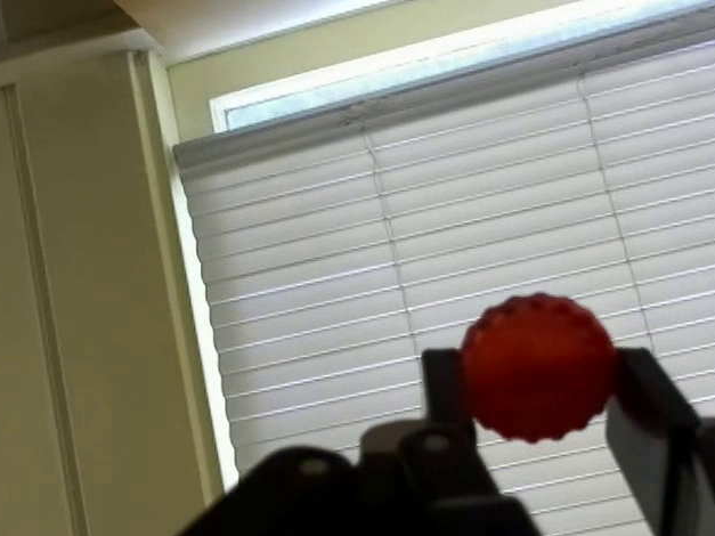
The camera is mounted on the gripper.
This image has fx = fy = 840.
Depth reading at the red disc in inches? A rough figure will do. 6
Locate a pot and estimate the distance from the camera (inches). not found
